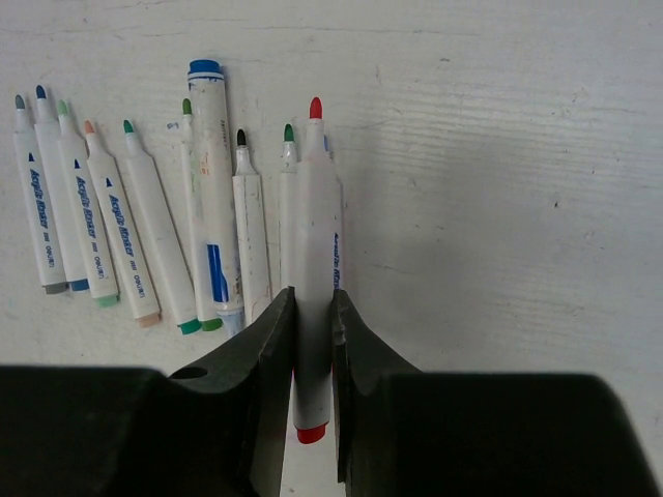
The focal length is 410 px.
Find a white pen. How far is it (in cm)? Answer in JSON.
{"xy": [31, 170], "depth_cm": 22.3}
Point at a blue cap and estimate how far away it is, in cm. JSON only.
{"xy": [203, 64], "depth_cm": 17.3}
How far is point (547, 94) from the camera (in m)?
0.14
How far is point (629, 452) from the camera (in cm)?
3.1
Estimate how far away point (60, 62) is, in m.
0.21
